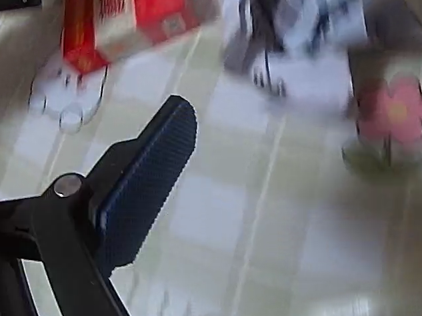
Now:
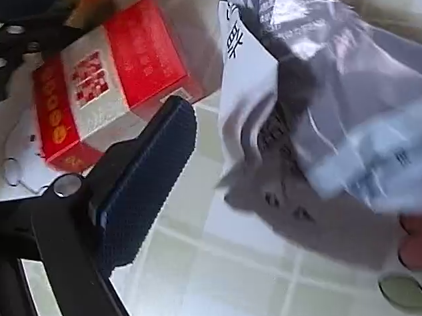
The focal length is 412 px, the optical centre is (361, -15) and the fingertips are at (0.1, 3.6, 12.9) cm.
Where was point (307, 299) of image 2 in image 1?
[284, 170]
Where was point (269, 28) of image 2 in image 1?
out of view
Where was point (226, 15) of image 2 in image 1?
out of view
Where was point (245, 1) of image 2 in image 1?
out of view
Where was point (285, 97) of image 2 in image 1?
[269, 0]
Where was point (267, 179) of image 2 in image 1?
[255, 59]
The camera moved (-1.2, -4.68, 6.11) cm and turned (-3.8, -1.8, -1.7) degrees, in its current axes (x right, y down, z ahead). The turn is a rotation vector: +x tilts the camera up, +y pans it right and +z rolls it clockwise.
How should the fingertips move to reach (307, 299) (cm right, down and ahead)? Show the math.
Same point in image 1: (284, 170)
Lens distortion: too large to triangulate
Depth by eye ~ 12.3 cm
Right of the camera ~ -2.1 cm
Down from the camera ~ 12.0 cm
From the fingertips = (right, down, depth) - fingertips = (-2.1, 12.0, 12.3) - (0.1, 3.6, 12.9) = (-2.2, 8.4, -0.6) cm
Between the fingers? no
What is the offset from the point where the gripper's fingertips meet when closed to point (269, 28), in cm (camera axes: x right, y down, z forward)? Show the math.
Same point in image 1: out of view, so can't triangulate
Depth by eye ~ 13.6 cm
Right of the camera = (x - centre x) * depth / focal length = (269 - 361) * 13.6 / 412 = -3.0 cm
Down from the camera = (y - centre y) * depth / focal length = (28 - (-15)) * 13.6 / 412 = 1.4 cm
From the fingertips = (right, down, depth) - fingertips = (-3.0, 1.4, 13.6) - (0.1, 3.6, 12.9) = (-3.1, -2.2, 0.7) cm
Between the fingers? no
